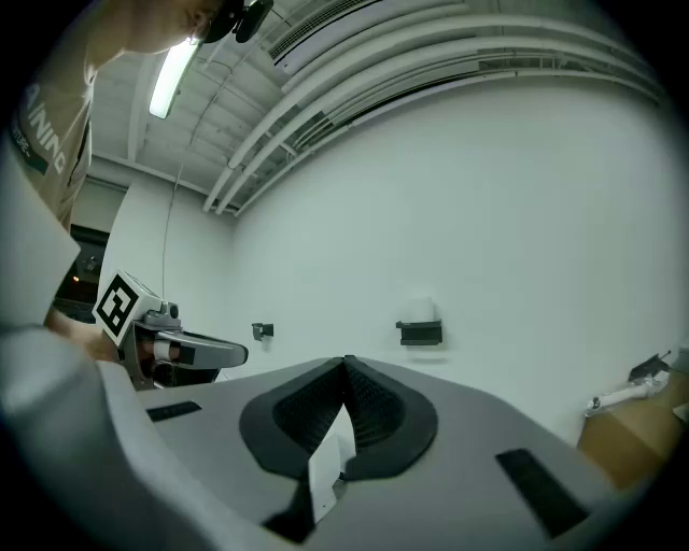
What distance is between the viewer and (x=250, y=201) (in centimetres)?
169.4

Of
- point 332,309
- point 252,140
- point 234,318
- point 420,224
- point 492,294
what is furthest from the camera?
point 234,318

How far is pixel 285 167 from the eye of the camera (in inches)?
51.35

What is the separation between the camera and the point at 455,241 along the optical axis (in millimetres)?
594

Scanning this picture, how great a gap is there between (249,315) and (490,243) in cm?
180.6

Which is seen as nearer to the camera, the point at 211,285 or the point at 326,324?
the point at 326,324

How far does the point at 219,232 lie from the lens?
1.859 m

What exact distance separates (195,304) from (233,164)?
156.6cm

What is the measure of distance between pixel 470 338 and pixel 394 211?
0.661 metres

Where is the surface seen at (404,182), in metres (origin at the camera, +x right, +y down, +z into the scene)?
(0.305, -0.484, 0.758)

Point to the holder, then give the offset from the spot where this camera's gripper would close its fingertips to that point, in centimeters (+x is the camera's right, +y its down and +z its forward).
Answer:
(421, 334), offset (31.7, 19.0, 50.5)

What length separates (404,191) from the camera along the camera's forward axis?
751 millimetres

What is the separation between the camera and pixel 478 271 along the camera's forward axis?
20.94 inches

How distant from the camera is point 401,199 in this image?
0.756 metres

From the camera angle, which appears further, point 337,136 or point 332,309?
point 337,136

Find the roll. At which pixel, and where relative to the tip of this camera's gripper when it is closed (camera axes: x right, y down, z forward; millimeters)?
(419, 311), offset (279, 83, 458)

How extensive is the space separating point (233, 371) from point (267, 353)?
891 millimetres

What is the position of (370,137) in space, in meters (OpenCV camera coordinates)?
(0.175, -0.967, 0.935)

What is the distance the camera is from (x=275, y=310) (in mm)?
1171
